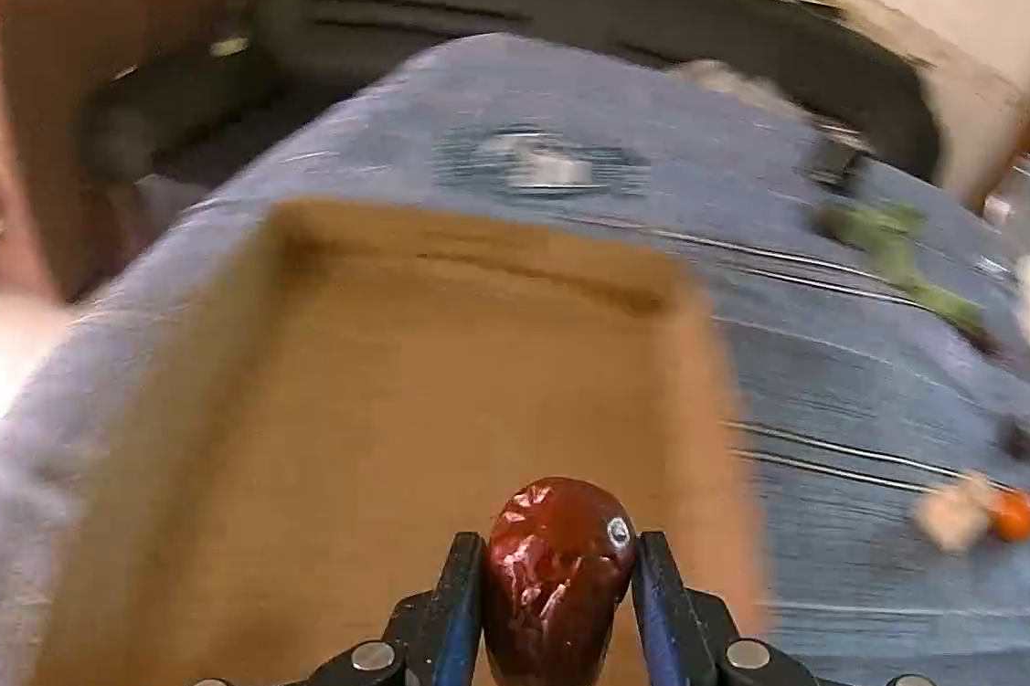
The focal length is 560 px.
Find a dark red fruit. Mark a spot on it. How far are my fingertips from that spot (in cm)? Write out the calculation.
Where the fingertips would meet: pixel (559, 548), depth ≈ 13.1 cm
Dark red fruit: pixel (560, 546), depth ≈ 10.4 cm
Forward = object depth - fingertip depth = 10.4 - 13.1 = -2.7 cm
Right of the fingertips ≈ 0.0 cm
Down from the fingertips ≈ -0.7 cm
Straight-line distance = sqrt(forward^2 + right^2 + down^2) = sqrt((-2.7)^2 + 0.0^2 + (-0.7)^2) = 2.8 cm
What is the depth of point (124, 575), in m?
0.139
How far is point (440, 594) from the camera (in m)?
0.096
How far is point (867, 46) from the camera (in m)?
1.015
